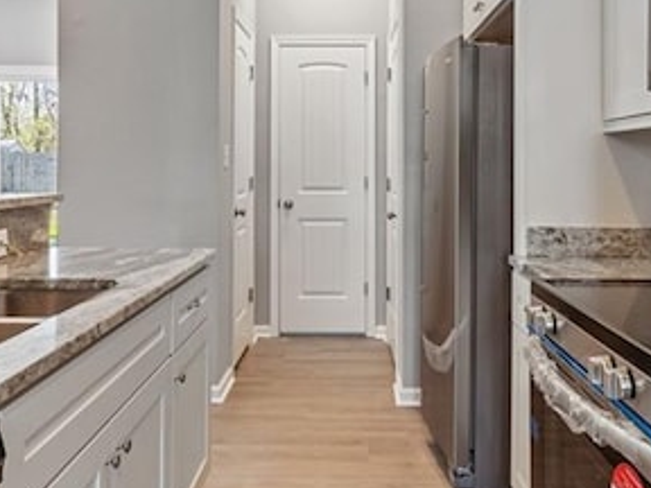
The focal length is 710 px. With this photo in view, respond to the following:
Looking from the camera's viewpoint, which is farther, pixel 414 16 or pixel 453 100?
pixel 414 16

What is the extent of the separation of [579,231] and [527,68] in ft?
1.76

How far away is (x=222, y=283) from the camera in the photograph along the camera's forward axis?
3.89 meters

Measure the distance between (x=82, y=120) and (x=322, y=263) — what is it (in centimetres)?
212

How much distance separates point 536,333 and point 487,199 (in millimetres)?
843

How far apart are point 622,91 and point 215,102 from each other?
221 centimetres

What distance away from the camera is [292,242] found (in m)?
5.20

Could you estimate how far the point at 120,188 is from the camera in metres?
3.74

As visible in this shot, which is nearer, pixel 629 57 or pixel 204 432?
pixel 629 57

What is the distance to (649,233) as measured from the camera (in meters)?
2.21

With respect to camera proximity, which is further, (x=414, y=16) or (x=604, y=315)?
(x=414, y=16)

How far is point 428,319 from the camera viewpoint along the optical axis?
3.19 meters

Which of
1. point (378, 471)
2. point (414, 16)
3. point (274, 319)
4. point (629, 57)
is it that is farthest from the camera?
point (274, 319)

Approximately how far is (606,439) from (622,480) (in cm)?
8

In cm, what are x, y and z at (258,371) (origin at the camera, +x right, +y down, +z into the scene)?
(-40, 76, 435)

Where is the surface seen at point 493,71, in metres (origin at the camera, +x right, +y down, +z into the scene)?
(0.62, -0.64, 2.55)

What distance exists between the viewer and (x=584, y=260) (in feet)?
7.07

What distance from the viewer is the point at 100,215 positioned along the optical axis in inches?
148

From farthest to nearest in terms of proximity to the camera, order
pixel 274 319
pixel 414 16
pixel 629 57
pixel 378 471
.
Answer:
pixel 274 319 → pixel 414 16 → pixel 378 471 → pixel 629 57

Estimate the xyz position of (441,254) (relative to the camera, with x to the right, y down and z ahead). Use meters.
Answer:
(0.47, 0.03, 2.87)

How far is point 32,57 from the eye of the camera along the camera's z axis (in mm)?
6361

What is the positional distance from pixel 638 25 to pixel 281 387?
2.78 m

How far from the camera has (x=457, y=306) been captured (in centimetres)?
272
